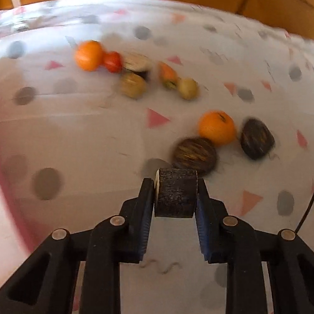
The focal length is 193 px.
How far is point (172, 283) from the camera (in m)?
0.12
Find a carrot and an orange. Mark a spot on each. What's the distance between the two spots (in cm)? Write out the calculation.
Carrot: pixel (166, 72), depth ≈ 24.7 cm
Orange: pixel (217, 127), depth ≈ 18.9 cm
Gap in the image plane ≈ 9.2 cm
Depth gap = 24.7 - 18.9 = 5.8 cm
Straight-line distance = √(gap in the image plane² + depth gap²) = √(9.2² + 5.8²) = 10.9 cm
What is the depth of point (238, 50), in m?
0.33
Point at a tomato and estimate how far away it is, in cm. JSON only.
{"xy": [112, 62], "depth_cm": 22.7}
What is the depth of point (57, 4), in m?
0.30
